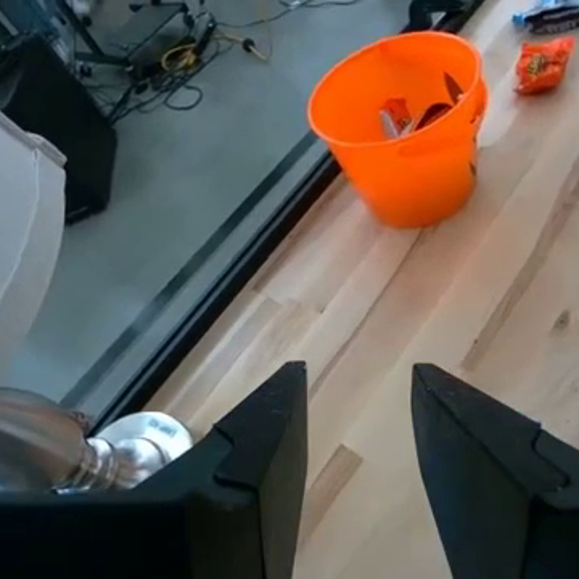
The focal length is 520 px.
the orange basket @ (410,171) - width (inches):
5
